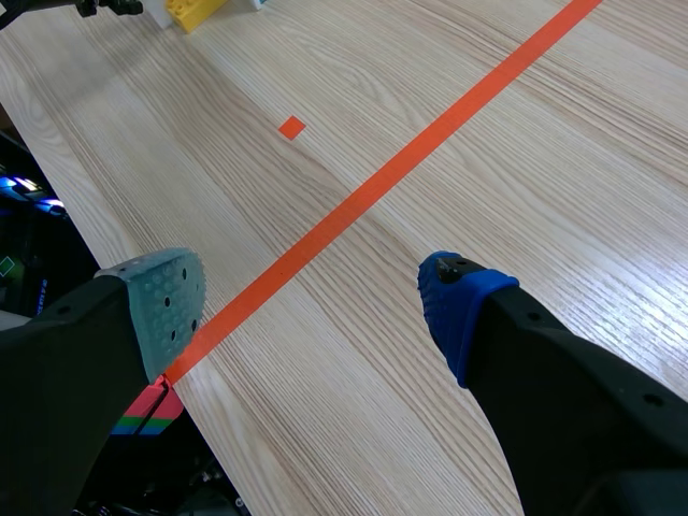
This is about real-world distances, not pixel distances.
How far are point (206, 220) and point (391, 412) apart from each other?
8.65 inches

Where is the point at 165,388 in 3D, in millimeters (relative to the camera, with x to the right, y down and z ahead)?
(-140, 100, 315)

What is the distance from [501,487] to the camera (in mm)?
248

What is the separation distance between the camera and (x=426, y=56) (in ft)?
1.24

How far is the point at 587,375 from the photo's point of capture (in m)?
0.07

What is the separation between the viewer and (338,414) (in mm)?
284

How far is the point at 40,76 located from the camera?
1.606 ft

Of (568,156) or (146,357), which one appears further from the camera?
(568,156)

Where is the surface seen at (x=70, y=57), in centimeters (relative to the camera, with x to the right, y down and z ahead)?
(-33.1, -23.5, 49.1)

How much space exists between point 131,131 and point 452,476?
1.384 feet

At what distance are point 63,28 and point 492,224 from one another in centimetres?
56.8

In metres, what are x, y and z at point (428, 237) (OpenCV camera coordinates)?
(0.058, -0.014, 0.315)

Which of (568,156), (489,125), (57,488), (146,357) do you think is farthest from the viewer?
(489,125)

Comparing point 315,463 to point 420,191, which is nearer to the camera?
point 315,463

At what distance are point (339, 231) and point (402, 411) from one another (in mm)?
141

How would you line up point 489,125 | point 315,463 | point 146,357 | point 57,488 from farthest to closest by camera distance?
point 489,125 → point 315,463 → point 146,357 → point 57,488

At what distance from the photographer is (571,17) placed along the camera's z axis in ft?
1.18

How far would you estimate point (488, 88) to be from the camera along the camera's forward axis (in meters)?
0.35

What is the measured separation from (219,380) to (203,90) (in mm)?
287

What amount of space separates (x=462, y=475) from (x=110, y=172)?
0.40 meters

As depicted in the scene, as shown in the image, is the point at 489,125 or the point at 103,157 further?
the point at 103,157

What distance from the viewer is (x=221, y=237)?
1.163ft

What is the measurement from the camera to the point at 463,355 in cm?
11.2
